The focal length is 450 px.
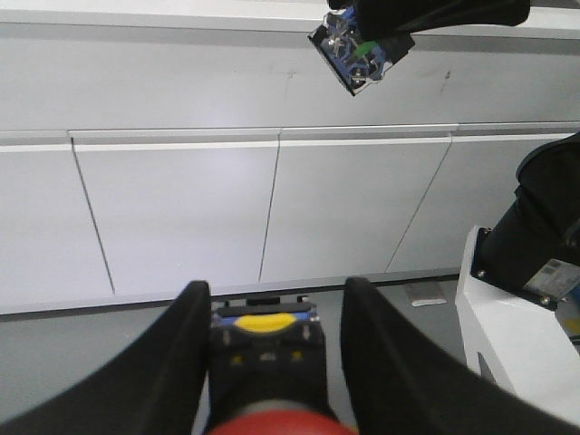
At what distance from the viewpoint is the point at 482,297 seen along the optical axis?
1.605 feet

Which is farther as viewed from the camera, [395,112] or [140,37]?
[395,112]

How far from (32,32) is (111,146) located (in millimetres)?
223

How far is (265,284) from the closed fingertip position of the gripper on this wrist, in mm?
1128

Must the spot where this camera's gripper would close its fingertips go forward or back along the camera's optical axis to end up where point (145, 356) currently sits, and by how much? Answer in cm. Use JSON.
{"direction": "back", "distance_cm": 4.1}

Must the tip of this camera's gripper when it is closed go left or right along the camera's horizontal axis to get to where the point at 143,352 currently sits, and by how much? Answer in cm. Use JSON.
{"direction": "left", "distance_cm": 2.4}

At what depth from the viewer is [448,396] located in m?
0.068

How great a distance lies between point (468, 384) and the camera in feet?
0.238

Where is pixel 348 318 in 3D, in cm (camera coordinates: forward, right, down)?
(10.9, 1.7, 3.0)

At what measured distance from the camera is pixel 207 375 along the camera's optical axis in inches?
4.24

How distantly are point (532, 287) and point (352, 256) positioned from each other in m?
0.731

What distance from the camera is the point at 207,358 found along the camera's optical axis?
0.105m

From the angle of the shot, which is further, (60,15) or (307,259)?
(307,259)

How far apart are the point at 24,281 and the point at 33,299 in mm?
91

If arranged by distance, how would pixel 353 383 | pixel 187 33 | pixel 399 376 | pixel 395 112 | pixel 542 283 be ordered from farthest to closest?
pixel 395 112 > pixel 187 33 > pixel 542 283 > pixel 353 383 > pixel 399 376

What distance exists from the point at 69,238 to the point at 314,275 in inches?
24.46

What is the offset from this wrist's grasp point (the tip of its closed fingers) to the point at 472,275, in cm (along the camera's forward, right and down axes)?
(39.7, 22.5, 6.1)

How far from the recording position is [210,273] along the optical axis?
113.1cm

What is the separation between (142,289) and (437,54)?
2.829 feet

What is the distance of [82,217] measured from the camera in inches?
34.95

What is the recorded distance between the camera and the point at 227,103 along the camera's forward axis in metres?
0.746

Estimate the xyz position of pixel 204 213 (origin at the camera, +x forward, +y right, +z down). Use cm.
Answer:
(94.6, -15.3, 3.7)

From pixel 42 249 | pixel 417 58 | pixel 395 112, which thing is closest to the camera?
pixel 417 58

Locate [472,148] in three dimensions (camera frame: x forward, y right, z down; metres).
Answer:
(0.948, 0.412, -0.100)

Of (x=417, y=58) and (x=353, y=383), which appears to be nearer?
(x=353, y=383)

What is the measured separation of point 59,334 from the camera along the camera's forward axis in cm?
120.3

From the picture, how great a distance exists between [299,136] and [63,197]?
1.486 ft
